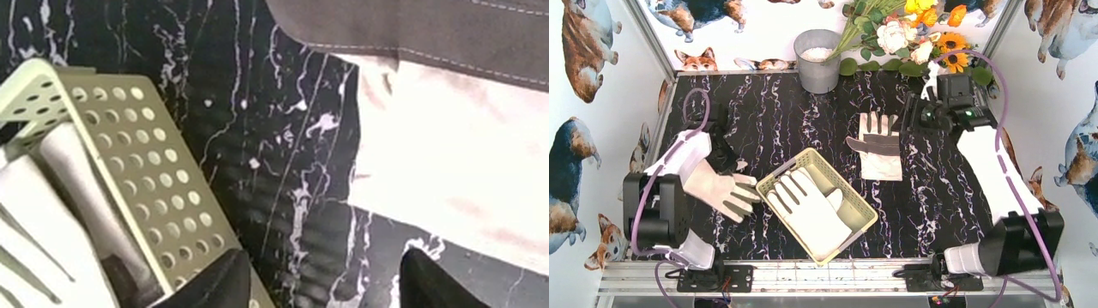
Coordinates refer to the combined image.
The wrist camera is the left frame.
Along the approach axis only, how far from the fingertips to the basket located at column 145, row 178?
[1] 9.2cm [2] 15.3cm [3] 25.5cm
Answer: [2] 15.3cm
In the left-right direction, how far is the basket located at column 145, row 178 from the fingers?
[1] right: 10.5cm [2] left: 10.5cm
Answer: [2] left: 10.5cm
